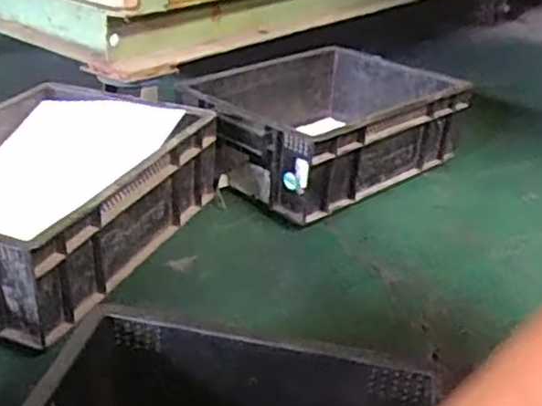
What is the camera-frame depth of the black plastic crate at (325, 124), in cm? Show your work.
Edges: (218, 156), (473, 92)
Physical span parallel to the image plane ≈ 36.3 cm
Span in the image = √((473 − 218)² + (156 − 92)²) = 263 px
Focal length ≈ 710 px
Distance = focal length × physical span ÷ span in the image = 710 × 36.3 ÷ 263 = 98.0 cm
